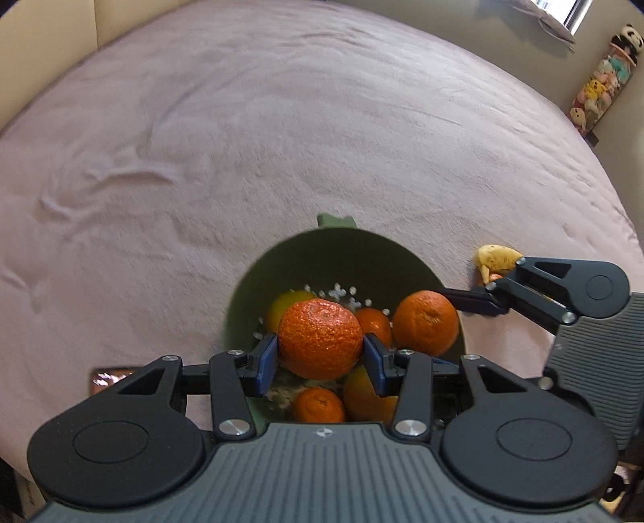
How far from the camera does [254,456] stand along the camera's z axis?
50mm

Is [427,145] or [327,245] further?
[427,145]

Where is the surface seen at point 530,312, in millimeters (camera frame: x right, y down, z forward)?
(121, 26, 145)

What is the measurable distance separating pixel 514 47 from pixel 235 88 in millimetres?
2154

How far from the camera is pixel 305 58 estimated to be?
585 mm

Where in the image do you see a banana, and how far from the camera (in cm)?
(497,257), 34.8 cm

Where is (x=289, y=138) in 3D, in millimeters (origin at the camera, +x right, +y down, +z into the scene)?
(-52, -196, 418)

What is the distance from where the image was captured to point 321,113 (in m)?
0.469

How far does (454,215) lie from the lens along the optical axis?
410 millimetres

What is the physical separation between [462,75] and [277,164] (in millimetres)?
839

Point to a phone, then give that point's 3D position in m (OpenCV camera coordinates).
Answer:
[108,376], at (-0.198, 0.099, 0.211)

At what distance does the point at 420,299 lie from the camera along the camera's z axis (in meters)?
0.189

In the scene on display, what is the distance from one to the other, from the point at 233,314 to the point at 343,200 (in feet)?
0.738

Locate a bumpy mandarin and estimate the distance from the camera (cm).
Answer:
[319,338], 13.3 cm

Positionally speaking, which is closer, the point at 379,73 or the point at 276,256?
the point at 276,256

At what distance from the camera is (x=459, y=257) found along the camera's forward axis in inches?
14.71

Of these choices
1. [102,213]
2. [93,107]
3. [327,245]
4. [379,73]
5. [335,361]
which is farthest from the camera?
[379,73]

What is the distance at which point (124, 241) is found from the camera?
28.5cm

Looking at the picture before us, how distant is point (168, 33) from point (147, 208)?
0.742m

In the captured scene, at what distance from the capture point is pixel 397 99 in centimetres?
55.5

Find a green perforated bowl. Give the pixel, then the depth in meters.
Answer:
(342, 253), 0.273 meters
